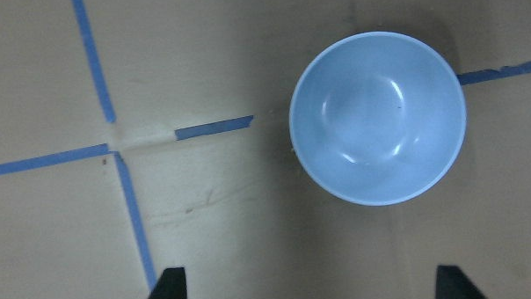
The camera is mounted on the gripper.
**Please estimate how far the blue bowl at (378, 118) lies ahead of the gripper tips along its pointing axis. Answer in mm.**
208mm

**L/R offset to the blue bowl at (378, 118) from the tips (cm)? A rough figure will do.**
7cm to the right

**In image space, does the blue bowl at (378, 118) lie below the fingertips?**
no

